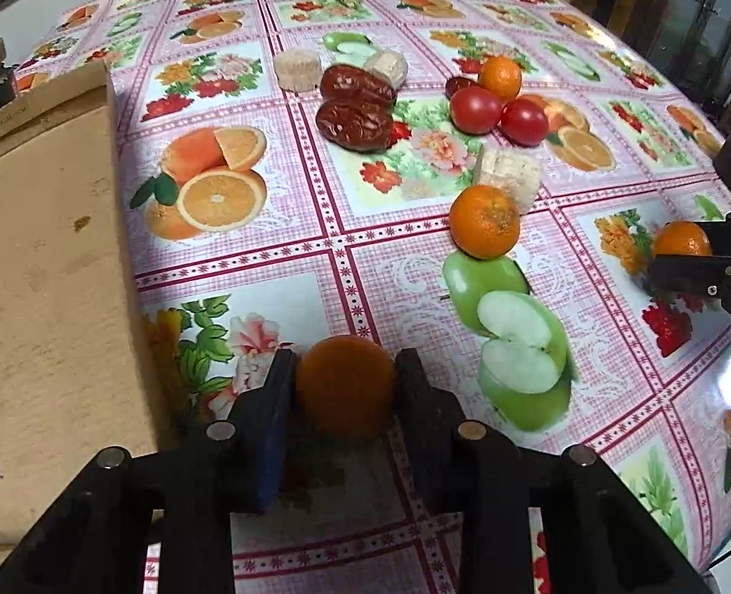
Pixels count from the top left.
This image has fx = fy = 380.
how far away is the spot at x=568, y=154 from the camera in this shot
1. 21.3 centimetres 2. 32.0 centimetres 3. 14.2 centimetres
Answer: 1
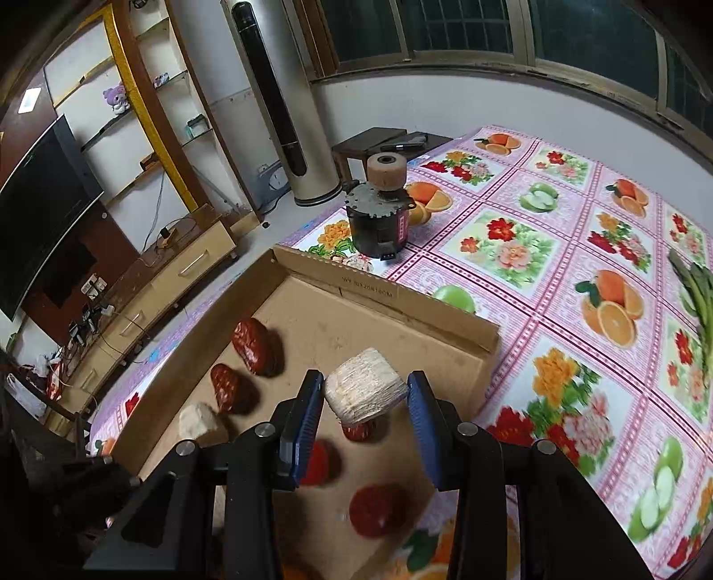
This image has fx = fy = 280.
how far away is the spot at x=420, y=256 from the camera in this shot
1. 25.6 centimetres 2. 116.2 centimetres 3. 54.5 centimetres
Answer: 1
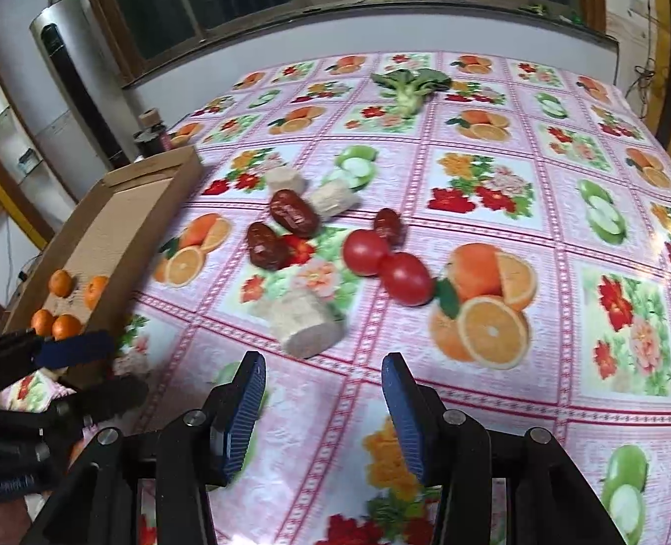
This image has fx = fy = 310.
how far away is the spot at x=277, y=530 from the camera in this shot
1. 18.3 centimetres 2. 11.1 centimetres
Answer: 2
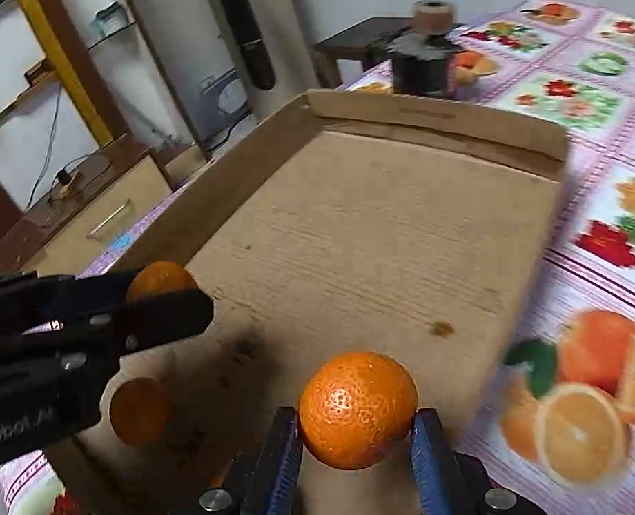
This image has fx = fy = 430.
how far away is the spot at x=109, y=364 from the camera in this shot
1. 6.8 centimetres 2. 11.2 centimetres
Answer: 2
